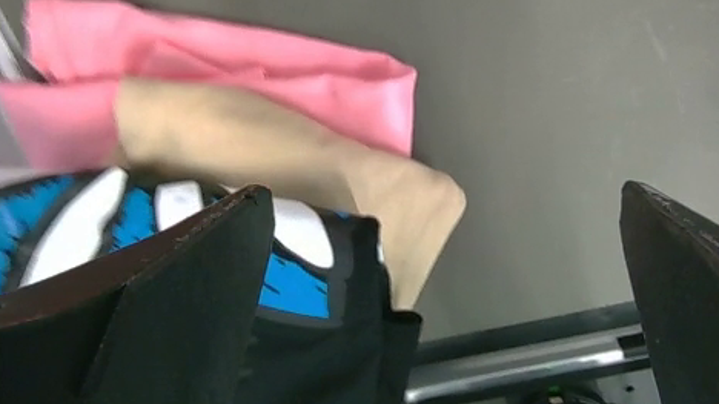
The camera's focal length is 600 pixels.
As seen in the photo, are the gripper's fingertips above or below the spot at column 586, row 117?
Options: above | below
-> below
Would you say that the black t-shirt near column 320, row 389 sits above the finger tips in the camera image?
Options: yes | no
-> no
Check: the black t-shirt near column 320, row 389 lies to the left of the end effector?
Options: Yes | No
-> Yes
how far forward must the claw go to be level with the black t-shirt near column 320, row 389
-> 0.008 m
